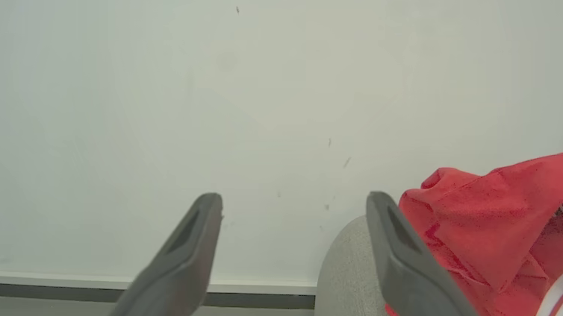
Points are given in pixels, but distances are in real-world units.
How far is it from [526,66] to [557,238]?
41.8 cm

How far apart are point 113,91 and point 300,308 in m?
0.549

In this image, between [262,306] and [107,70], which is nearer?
[107,70]

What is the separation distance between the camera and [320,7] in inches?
21.81

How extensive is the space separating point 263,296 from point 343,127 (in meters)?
0.388

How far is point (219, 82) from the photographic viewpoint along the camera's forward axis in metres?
0.606

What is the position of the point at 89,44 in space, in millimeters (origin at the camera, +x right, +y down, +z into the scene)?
(-302, -178, 605)

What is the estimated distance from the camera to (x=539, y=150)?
0.586 metres

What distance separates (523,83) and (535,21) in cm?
9.1

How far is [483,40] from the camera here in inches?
21.45

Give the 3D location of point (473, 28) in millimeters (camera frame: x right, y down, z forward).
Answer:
(287, -194, 541)

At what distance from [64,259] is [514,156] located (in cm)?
89.3

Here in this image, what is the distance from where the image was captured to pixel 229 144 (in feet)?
2.103

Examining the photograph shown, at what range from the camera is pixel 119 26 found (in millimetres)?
592

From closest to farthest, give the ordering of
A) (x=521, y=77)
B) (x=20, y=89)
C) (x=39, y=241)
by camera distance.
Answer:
1. (x=521, y=77)
2. (x=20, y=89)
3. (x=39, y=241)

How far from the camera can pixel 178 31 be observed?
58.6cm

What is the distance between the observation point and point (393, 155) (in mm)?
619

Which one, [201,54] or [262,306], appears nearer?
[201,54]

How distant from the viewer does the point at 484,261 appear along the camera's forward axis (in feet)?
0.795

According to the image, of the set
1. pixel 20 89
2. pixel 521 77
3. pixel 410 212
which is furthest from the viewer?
pixel 20 89

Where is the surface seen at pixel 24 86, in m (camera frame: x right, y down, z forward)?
(-0.432, -0.119, 0.640)

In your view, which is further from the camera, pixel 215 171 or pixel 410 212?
pixel 215 171

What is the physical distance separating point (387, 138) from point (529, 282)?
39.0 cm
